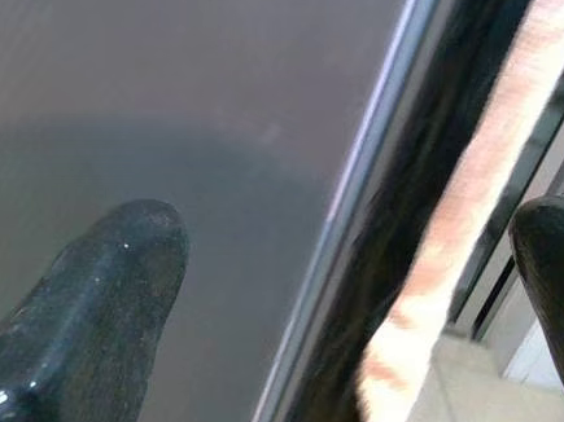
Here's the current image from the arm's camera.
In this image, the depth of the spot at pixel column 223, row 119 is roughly 12.1cm.
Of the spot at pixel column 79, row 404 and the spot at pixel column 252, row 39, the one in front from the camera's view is the spot at pixel column 79, row 404.
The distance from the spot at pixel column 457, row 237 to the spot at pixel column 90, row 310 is 9.8cm.
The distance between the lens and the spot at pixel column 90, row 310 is 6.6cm.
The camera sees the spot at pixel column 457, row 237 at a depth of 13.5cm.
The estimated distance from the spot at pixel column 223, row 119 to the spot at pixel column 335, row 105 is 2.6cm.
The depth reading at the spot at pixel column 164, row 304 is 8.9cm.
